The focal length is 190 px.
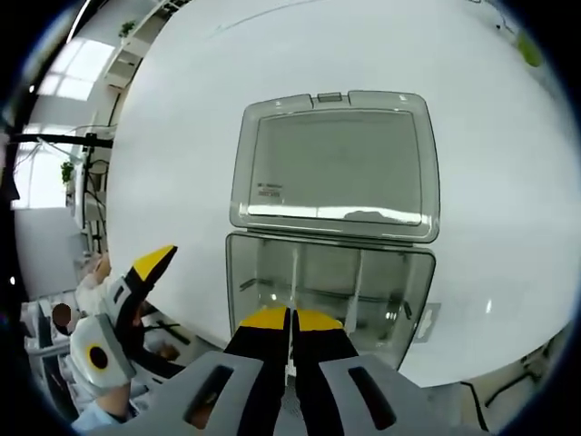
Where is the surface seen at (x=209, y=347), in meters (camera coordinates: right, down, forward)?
(-0.132, 0.201, 0.243)

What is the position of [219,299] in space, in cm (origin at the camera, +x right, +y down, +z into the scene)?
(-9.3, 9.9, 22.3)

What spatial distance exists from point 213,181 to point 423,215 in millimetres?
216

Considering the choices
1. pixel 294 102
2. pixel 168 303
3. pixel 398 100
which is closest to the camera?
pixel 398 100

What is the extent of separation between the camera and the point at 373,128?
0.418 feet

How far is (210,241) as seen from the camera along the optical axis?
0.723ft

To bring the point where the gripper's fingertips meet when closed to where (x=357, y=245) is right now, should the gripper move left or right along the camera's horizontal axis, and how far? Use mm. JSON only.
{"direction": "right", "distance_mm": 39}

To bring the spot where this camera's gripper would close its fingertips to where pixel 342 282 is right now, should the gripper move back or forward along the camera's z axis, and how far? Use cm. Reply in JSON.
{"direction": "forward", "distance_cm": 3.9}

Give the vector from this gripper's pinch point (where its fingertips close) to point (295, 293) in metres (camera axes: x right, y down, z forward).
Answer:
(0.000, 0.009, 0.057)

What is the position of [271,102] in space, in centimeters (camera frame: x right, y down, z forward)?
(-1.7, -10.8, 14.8)

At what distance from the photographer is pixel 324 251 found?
0.169 metres

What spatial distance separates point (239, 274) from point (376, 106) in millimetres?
185

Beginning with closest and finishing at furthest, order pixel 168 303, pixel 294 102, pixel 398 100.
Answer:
pixel 398 100 → pixel 294 102 → pixel 168 303

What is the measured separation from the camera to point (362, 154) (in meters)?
0.132

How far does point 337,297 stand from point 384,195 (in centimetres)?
10.1

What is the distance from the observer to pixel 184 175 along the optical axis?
0.235m

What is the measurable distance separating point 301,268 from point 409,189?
0.385ft

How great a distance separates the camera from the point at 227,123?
0.668 feet

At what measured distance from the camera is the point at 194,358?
220mm

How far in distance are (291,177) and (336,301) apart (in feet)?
0.390

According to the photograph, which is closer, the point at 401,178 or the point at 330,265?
the point at 401,178

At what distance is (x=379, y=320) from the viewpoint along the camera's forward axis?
0.152 metres

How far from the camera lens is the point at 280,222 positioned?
14.8 centimetres

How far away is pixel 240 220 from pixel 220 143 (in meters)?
0.115

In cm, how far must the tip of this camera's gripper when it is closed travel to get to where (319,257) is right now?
5.9

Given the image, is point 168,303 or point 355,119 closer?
point 355,119
